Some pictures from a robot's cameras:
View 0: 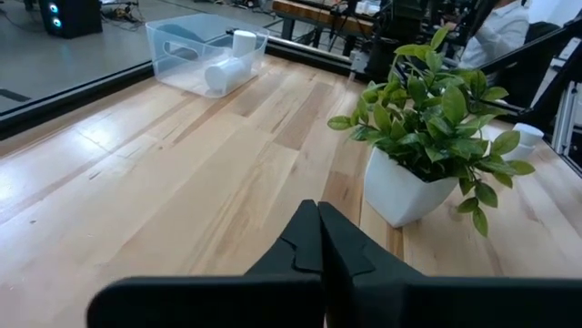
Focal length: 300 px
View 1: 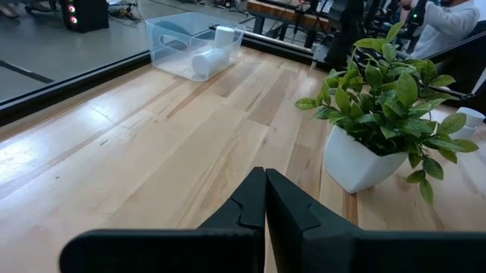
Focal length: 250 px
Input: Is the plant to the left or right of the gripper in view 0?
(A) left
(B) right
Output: B
